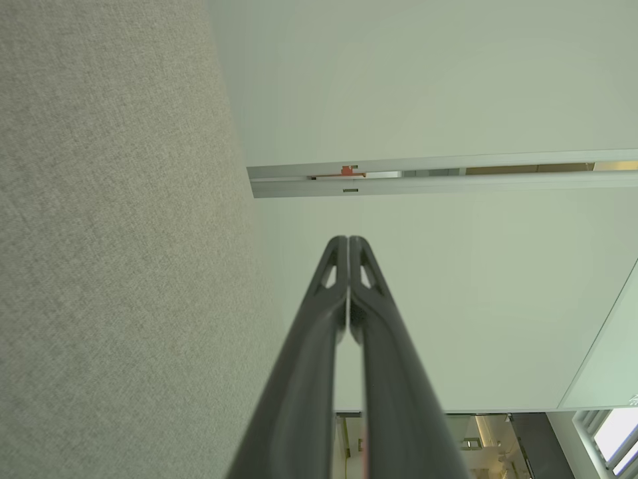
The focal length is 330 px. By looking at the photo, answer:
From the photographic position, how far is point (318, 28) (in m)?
0.59

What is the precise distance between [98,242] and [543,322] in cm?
111.9

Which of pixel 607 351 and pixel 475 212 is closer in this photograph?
pixel 475 212

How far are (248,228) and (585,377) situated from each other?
126.6 cm

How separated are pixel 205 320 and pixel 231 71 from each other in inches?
21.55

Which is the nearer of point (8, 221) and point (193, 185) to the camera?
point (8, 221)

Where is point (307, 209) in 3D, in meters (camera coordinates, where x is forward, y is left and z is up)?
(0.796, 0.027, 0.074)

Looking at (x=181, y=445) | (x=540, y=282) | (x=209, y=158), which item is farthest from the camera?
(x=540, y=282)

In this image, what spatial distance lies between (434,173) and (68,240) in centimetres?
70.0

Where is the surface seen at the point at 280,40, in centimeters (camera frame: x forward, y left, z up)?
(60.6, 7.4, 38.3)

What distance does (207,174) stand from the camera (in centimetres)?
30.5

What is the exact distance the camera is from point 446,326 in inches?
38.13

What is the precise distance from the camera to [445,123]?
0.66 metres

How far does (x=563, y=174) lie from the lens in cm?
69.5

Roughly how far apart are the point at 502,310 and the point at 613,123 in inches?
21.50

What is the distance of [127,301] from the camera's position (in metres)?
0.20

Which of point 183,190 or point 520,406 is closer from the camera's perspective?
point 183,190

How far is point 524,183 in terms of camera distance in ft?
2.33

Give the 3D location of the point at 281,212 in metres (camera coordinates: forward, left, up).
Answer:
(0.808, 0.091, 0.069)

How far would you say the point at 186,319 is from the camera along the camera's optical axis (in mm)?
264

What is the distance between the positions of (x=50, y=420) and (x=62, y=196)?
108mm

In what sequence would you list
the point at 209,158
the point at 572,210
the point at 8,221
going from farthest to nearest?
the point at 572,210, the point at 209,158, the point at 8,221

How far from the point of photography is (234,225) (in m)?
0.36
